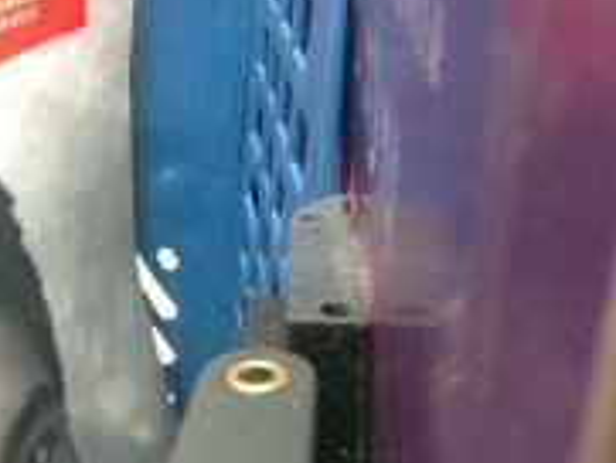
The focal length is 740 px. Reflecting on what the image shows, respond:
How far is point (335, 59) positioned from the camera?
90mm

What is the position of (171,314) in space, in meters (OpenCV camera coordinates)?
(-0.044, 0.027, 0.238)

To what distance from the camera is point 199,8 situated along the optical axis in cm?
18.9

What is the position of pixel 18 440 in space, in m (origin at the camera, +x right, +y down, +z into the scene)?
(-0.058, 0.042, 0.149)

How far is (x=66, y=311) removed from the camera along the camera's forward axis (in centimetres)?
17.0

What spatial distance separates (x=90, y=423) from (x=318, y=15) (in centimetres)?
12.2

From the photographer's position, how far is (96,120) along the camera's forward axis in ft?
0.561

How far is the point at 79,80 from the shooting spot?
0.530 ft

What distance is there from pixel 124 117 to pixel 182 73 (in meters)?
0.024

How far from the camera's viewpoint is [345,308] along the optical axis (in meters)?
0.082

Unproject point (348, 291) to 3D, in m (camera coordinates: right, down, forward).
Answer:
(0.005, 0.007, 0.084)

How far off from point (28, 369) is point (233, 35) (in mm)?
98

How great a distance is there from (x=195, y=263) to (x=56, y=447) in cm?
7.9

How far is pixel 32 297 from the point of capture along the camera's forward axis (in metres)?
0.154

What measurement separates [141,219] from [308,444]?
0.542 feet

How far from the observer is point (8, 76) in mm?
140

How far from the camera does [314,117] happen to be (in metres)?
0.100
